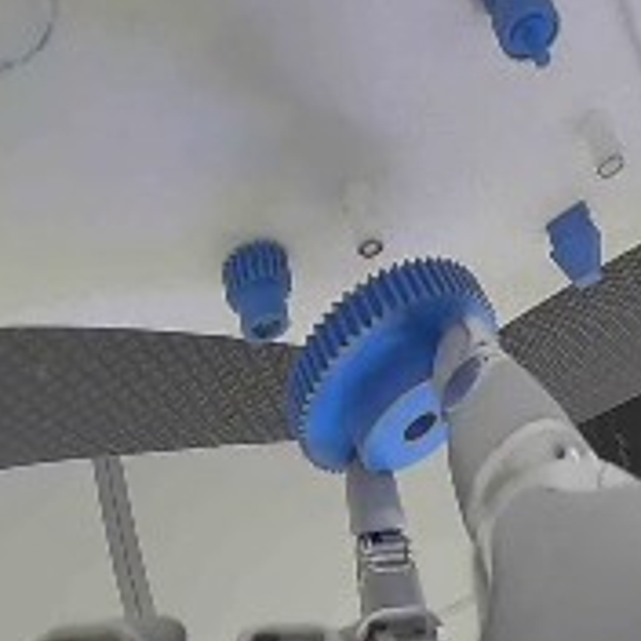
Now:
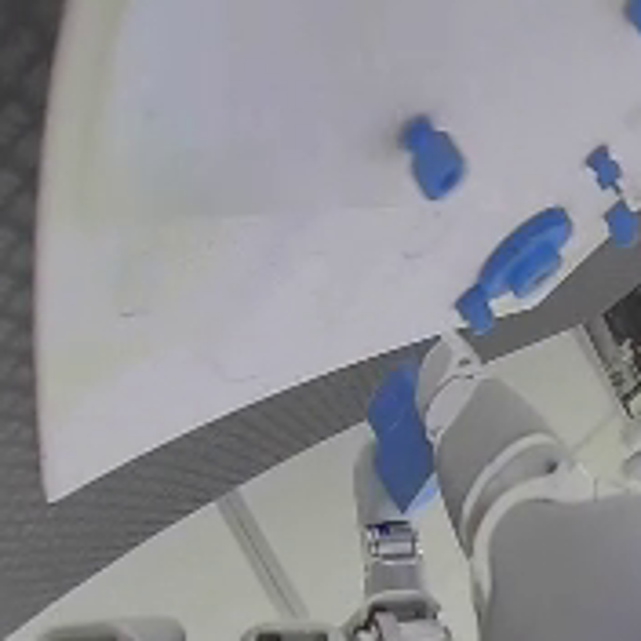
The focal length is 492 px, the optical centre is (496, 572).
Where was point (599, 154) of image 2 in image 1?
out of view
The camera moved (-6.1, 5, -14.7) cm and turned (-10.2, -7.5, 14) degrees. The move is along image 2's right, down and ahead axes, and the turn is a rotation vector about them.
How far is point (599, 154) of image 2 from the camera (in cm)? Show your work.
Match in image 1: out of view, so can't triangulate
Estimated depth ≈ 20.3 cm
